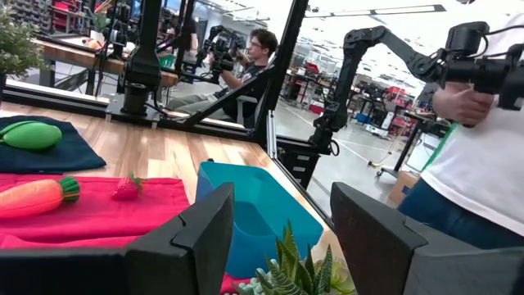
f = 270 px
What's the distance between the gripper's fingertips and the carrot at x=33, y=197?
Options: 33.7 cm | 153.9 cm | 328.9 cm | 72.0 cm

33.7 cm

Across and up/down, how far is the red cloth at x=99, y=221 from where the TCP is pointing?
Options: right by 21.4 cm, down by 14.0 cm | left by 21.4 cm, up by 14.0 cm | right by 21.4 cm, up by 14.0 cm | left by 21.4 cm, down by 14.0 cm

left by 21.4 cm, down by 14.0 cm

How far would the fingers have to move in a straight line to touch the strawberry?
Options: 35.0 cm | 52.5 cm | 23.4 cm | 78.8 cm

35.0 cm

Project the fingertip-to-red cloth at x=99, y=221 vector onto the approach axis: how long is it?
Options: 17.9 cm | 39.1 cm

17.9 cm

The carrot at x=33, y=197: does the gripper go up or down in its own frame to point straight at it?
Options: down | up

down

